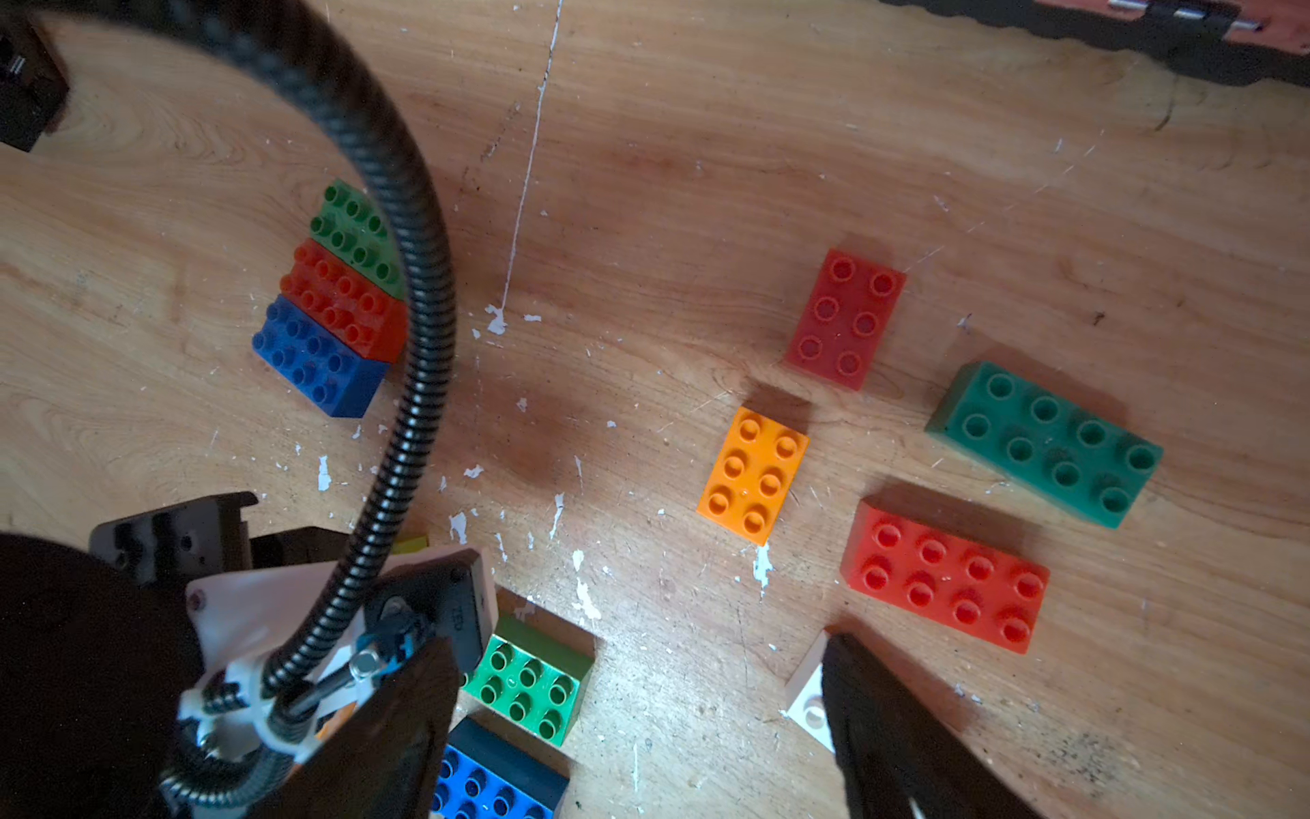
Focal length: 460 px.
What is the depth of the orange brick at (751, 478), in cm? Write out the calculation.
Actual span ≈ 4.8 cm
Endpoints: (729, 530), (776, 421)
Span in pixels = √((776 - 729)² + (530 - 421)²) = 119 px
Depth = focal length · actual span / span in pixels = 460 · 4.8 / 119 = 18.6 cm
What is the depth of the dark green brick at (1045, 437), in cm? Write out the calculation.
Actual span ≈ 3.3 cm
Endpoints: (1023, 483), (1065, 399)
Span in pixels = √((1065 - 1023)² + (483 - 399)²) = 94 px
Depth = focal length · actual span / span in pixels = 460 · 3.3 / 94 = 16.1 cm
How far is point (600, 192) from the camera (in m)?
0.240
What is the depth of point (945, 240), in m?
0.199
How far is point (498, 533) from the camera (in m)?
0.246
